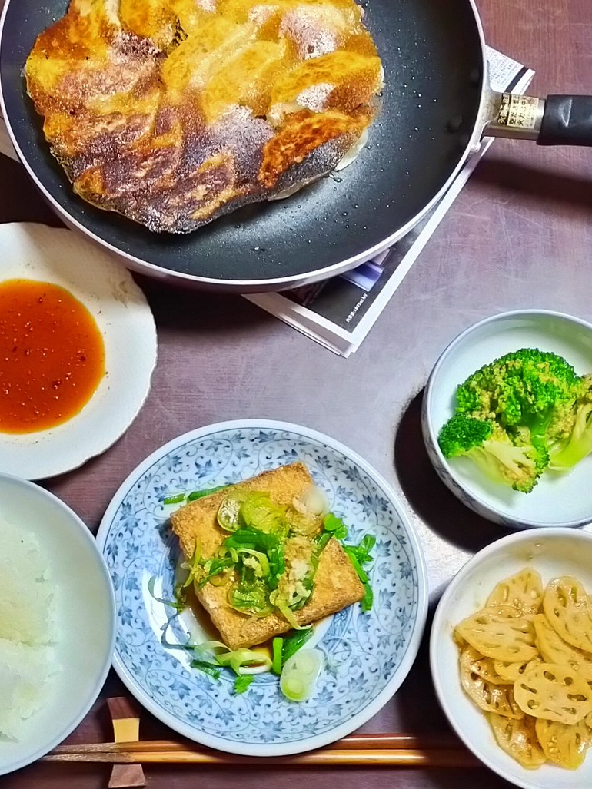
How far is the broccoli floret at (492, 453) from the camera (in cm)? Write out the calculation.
Endpoints: (443, 426), (543, 473)
Actual size: about 5.4 cm
Apparent size = sqrt((543 - 443)^2 + (473 - 426)^2) = 110 px
Focal length: about 960 px
Depth = focal length * actual size / apparent size = 960 * 5.4 / 110 = 47.1 cm
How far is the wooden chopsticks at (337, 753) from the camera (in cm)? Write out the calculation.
Endpoints: (54, 750), (466, 750)
Actual size: about 19.8 cm
Apparent size = 466 - 54 = 412 px
Depth = focal length * actual size / apparent size = 960 * 19.8 / 412 = 46.1 cm
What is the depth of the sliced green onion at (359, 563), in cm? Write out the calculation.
Endpoints: (348, 544), (367, 611)
Actual size: about 3.6 cm
Apparent size = sqrt((367 - 348)^2 + (611 - 544)^2) = 70 px
Depth = focal length * actual size / apparent size = 960 * 3.6 / 70 = 49.4 cm
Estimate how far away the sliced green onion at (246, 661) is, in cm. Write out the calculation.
Endpoints: (216, 663), (272, 660)
Actual size: about 2.7 cm
Apparent size = sqrt((272 - 216)^2 + (663 - 660)^2) = 56 px
Depth = focal length * actual size / apparent size = 960 * 2.7 / 56 = 46.3 cm
